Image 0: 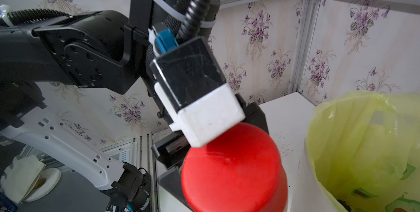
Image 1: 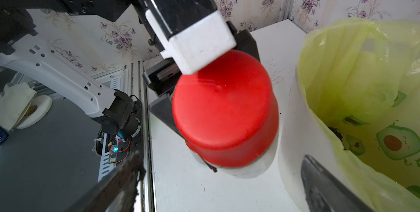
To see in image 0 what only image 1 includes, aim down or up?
down
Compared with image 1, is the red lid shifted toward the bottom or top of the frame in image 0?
bottom
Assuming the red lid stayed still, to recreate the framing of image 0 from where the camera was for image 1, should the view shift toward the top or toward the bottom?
toward the top
